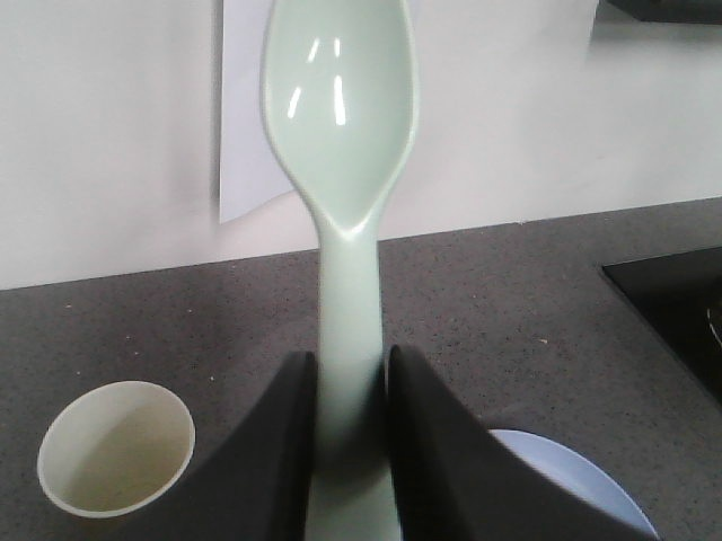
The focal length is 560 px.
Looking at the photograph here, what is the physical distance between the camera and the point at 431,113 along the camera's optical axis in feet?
1.991

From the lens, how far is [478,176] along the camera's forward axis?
0.698m

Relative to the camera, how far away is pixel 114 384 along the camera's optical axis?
1.241 ft

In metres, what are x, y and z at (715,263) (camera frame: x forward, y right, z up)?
(0.767, 0.503, -0.023)

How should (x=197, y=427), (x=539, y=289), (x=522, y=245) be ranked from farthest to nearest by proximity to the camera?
(x=522, y=245) > (x=539, y=289) > (x=197, y=427)

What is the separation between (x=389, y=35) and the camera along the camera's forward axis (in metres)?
0.126

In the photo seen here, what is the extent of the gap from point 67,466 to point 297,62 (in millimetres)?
345

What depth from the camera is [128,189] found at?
0.550 m

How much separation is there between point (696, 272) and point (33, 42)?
80.0 cm

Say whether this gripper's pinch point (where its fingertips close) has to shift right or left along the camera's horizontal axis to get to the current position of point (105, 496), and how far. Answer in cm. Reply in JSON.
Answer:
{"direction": "left", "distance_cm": 17.5}

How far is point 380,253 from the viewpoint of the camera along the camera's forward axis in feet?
2.305

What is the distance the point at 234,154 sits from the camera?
1.636ft

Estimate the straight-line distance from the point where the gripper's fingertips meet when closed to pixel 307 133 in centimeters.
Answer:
5.6

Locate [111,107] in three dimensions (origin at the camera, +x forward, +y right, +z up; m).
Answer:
(0.490, -0.208, 0.122)

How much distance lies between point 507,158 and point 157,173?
16.27 inches

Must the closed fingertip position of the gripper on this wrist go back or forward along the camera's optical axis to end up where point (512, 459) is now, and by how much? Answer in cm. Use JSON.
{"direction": "back", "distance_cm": 4.9}

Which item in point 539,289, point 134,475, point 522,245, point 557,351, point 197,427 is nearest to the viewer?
point 134,475

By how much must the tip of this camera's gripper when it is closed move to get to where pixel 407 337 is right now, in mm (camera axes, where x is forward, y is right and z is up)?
(485, 64, -69)

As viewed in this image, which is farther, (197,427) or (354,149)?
(197,427)

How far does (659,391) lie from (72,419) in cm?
56.5

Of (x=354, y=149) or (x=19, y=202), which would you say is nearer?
(x=354, y=149)

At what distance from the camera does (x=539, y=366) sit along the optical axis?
60.3 centimetres

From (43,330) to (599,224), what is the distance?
28.29 inches

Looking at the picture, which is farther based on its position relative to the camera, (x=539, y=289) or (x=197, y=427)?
(x=539, y=289)

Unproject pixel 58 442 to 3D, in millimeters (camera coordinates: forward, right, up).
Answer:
(357, -185, -125)

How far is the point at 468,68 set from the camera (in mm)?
585

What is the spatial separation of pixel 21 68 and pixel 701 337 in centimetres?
75.3
